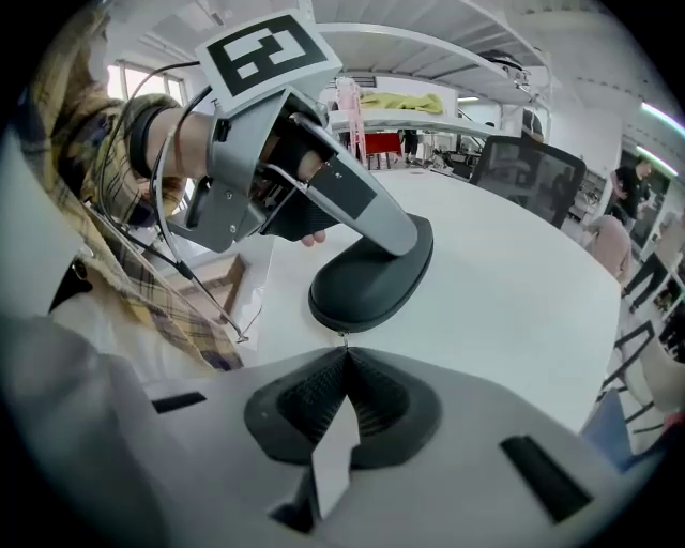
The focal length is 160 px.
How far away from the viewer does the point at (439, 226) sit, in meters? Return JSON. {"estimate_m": 0.26}
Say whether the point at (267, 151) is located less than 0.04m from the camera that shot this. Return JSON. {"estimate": false}
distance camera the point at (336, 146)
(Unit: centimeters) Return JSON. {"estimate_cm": 9}
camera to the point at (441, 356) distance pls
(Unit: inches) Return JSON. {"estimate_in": 4}
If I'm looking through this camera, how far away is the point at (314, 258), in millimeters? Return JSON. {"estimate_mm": 222}
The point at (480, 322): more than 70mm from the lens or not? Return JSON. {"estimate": true}
